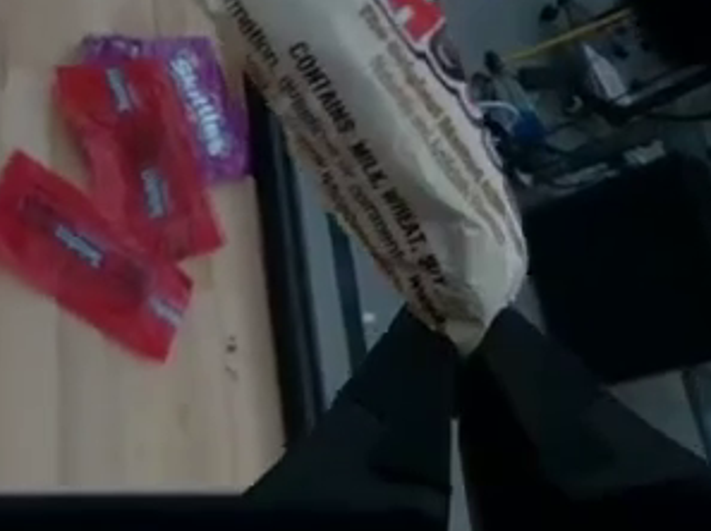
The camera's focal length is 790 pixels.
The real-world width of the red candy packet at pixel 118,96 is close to 5.9 cm.
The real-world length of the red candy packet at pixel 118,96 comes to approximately 10.7 cm.
